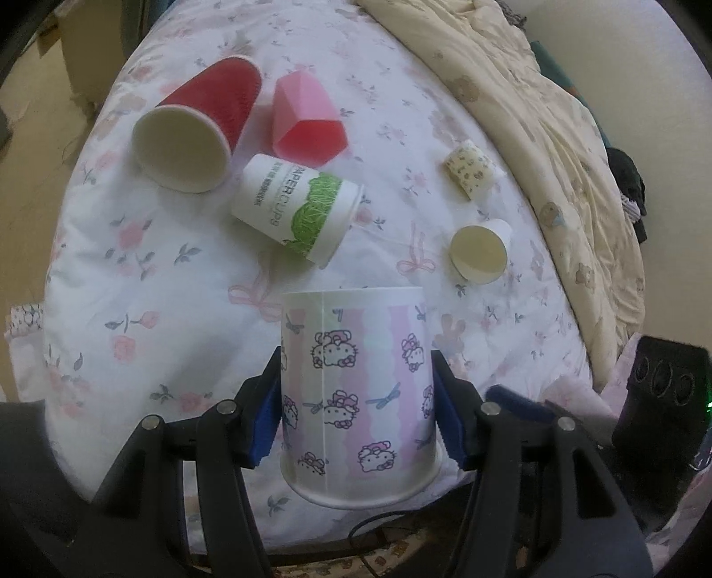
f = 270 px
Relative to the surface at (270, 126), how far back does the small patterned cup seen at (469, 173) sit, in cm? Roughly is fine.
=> 9 cm
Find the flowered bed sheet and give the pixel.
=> (178, 276)
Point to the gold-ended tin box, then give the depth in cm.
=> I don't see the gold-ended tin box anywhere in the frame.
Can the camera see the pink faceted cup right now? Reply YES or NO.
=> YES
